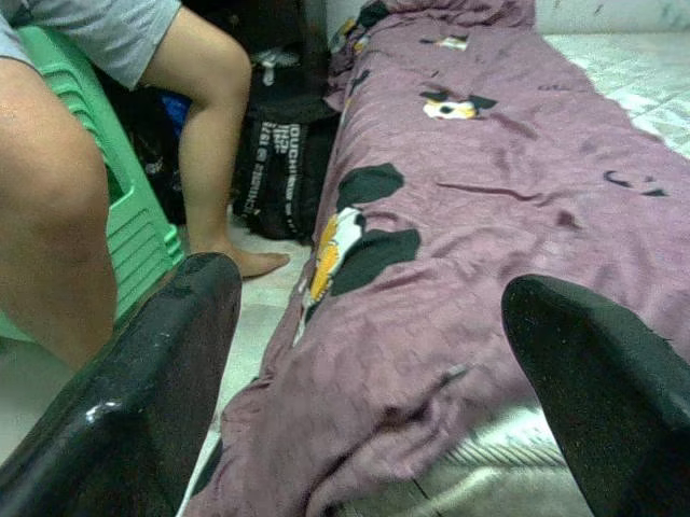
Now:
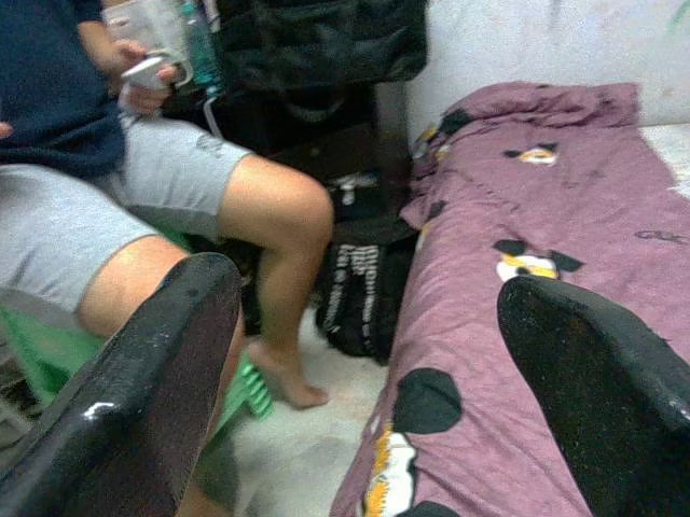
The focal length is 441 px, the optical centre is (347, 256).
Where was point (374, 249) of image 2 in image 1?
[296, 127]
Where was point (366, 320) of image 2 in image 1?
[288, 199]
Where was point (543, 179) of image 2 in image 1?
[458, 56]
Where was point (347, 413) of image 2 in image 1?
[272, 283]
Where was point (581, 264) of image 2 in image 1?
[496, 102]
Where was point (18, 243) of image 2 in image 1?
out of view
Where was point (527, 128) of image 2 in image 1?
[441, 25]
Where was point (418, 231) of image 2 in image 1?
[340, 111]
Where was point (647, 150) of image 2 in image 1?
[542, 41]
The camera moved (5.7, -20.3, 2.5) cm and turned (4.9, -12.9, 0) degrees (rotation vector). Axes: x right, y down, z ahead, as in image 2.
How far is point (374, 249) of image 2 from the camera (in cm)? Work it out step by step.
Same point in image 1: (296, 127)
Lens distortion: small
With the camera's turn undone = (296, 127) rotated by (-4.9, 12.9, 0) degrees = (396, 167)
Parallax in y = 167 − 249 = -82 px
Pixels from centre = 167 − 256 = -89 px
Depth = (focal length × move down − pixels from centre × move ahead) ÷ parallax = (441 × (-20.3) − (-89) × 2.5) ÷ (-82) = (-8952.3 − (-222.5)) ÷ (-82) = -8729.8 ÷ (-82) = 106.5 cm
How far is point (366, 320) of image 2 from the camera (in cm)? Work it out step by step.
Same point in image 1: (288, 199)
Lens distortion: small
With the camera's turn undone = (288, 199) rotated by (-4.9, 12.9, 0) degrees = (388, 237)
Parallax in y = 237 − 320 = -83 px
Pixels from centre = 237 − 256 = -19 px
Depth = (focal length × move down − pixels from centre × move ahead) ÷ parallax = (441 × (-20.3) − (-19) × 2.5) ÷ (-83) = (-8952.3 − (-47.5)) ÷ (-83) = -8904.8 ÷ (-83) = 107.3 cm
